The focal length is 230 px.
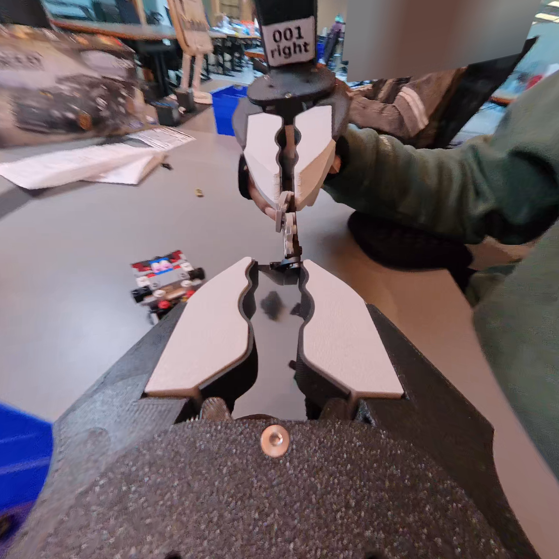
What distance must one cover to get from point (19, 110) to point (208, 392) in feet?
2.00

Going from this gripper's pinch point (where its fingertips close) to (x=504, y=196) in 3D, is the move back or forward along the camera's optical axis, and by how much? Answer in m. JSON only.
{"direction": "forward", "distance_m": 0.130}

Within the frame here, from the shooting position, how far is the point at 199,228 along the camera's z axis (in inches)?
12.31

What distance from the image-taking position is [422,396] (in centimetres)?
6.2

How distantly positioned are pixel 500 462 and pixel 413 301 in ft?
0.48

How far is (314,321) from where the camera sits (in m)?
0.09

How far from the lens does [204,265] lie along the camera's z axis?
26.6 cm

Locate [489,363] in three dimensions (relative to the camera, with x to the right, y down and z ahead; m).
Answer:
(0.196, 0.079, 0.219)

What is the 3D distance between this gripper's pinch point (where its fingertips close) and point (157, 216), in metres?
0.26

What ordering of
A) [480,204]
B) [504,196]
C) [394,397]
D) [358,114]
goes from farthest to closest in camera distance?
[358,114] → [480,204] → [504,196] → [394,397]

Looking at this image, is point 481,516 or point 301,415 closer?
point 481,516

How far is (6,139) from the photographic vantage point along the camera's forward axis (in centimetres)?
39.7

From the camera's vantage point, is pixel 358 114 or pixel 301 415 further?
pixel 358 114

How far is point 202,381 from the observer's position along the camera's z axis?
64 millimetres

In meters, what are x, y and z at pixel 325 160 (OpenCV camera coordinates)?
(0.030, -0.077, 0.152)

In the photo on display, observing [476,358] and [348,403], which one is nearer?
[348,403]

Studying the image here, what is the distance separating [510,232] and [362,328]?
34.7 cm

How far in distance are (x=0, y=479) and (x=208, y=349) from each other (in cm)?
12.2

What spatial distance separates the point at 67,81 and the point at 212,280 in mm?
565

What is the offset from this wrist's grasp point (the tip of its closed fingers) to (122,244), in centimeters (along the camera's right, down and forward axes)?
(-18.3, -3.2, 13.2)

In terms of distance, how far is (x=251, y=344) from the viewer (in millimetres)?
75

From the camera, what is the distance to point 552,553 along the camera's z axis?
13.7 cm

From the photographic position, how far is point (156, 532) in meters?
0.04

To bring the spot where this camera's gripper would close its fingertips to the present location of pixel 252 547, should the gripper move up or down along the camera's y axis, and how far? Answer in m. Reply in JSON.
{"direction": "down", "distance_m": 0.051}

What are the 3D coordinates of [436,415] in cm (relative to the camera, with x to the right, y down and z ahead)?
(3.9, 3.3, 5.8)

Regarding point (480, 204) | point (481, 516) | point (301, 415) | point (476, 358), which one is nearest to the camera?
point (481, 516)
